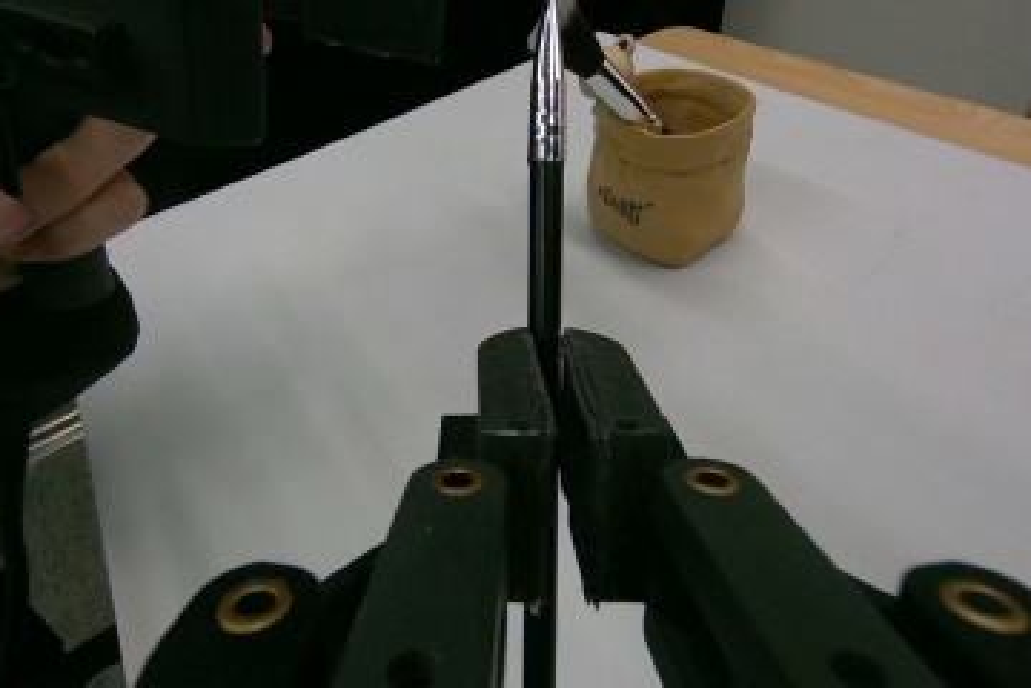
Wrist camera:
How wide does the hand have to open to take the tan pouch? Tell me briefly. About 7.5 cm.
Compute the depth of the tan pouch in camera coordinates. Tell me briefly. 29.4 cm or so.
